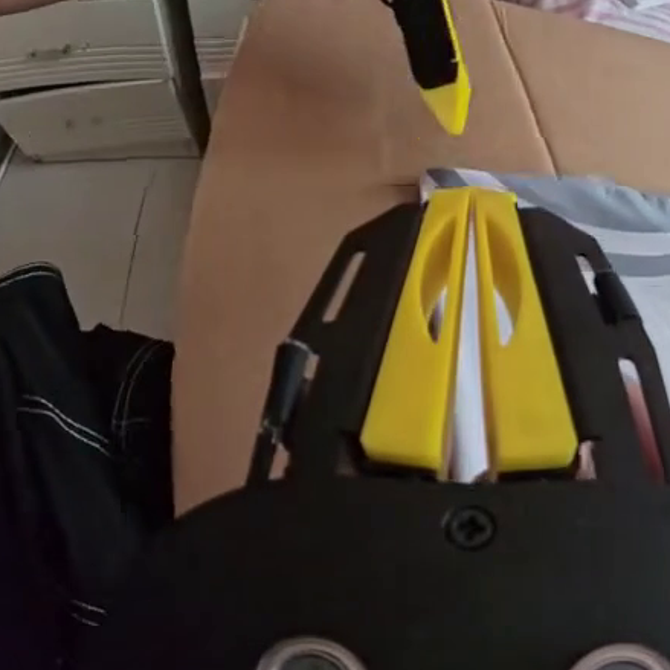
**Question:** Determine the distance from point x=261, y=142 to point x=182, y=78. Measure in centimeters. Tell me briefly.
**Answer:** Measured in 3D, the distance from point x=261, y=142 to point x=182, y=78 is 90.1 centimeters.

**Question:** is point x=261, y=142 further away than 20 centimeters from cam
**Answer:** yes

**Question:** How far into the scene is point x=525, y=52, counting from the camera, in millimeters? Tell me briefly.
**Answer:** Point x=525, y=52 lies at roughly 417 millimeters from the camera.

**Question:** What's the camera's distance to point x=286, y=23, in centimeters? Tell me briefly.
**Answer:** Point x=286, y=23 appears at a camera distance of 43.6 centimeters.

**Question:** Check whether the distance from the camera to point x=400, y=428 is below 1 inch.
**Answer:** no

